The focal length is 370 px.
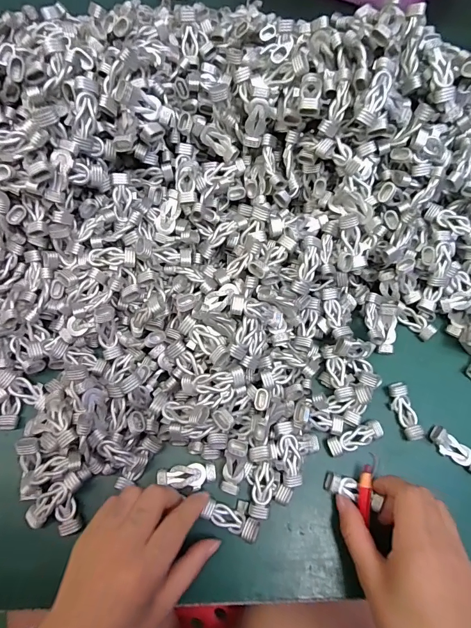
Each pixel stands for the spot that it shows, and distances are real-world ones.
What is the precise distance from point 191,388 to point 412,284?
0.208 meters

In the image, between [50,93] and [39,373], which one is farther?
[39,373]

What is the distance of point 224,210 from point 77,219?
4.80 inches

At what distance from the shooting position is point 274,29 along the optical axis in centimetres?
32.9

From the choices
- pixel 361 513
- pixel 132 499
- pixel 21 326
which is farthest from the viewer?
pixel 21 326

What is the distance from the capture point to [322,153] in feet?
0.930

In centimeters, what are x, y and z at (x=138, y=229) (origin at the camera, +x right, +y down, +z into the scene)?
(-7.9, -6.9, 30.6)

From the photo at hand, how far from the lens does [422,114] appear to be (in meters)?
0.279

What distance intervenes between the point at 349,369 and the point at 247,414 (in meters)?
0.097

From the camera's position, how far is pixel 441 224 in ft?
1.039

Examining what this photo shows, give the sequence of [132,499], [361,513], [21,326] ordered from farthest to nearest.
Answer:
1. [21,326]
2. [361,513]
3. [132,499]

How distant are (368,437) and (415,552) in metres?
0.082

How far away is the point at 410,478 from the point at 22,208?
1.178ft

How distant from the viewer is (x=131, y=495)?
245 mm

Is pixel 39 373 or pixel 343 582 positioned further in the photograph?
pixel 39 373

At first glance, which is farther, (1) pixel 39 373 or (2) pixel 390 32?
(1) pixel 39 373

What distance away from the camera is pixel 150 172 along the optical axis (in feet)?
1.050

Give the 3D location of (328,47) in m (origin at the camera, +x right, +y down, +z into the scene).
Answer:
(0.071, -0.202, 0.284)

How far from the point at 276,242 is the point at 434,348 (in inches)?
6.86

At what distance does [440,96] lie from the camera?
0.909ft

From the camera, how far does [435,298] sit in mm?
325

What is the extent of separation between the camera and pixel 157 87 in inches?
11.23

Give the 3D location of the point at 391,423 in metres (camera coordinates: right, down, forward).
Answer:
(0.128, 0.090, 0.306)
